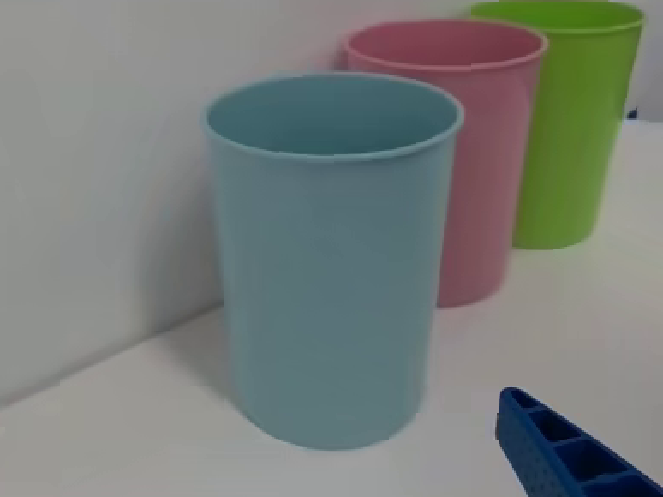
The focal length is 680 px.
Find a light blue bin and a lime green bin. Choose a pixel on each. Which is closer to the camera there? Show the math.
Light blue bin: pixel (328, 275), depth ≈ 39.4 cm
Lime green bin: pixel (567, 117), depth ≈ 60.8 cm
Compare the depths: 39.4 < 60.8
Closer: light blue bin
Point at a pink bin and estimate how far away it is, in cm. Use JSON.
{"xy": [478, 153], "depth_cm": 53.3}
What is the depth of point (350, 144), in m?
0.518
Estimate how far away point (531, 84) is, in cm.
53.1
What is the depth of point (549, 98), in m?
0.602
